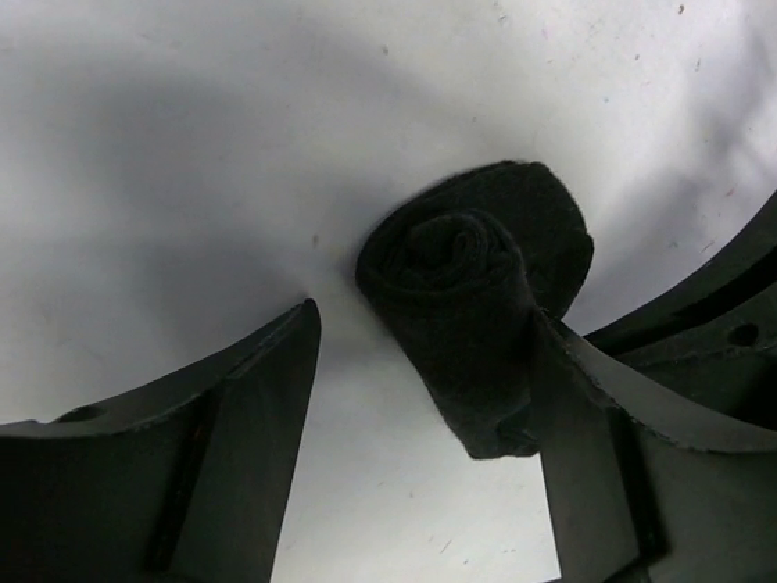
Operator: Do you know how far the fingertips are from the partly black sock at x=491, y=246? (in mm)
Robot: 28 millimeters.
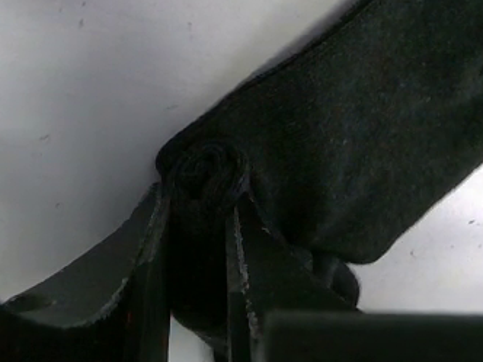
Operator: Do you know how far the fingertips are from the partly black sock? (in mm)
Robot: 45 millimeters.
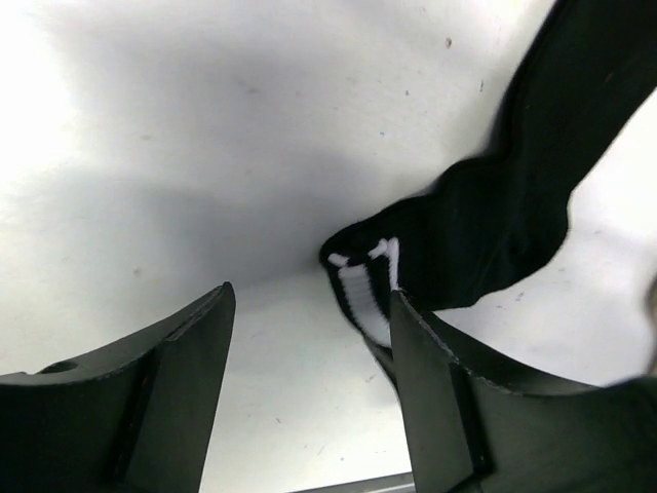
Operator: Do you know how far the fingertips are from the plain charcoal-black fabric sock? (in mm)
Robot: 83 millimeters.
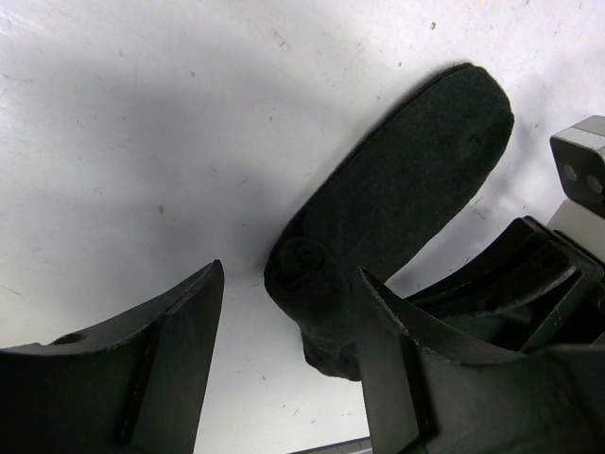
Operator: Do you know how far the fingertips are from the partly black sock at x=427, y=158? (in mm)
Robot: 103 millimeters.
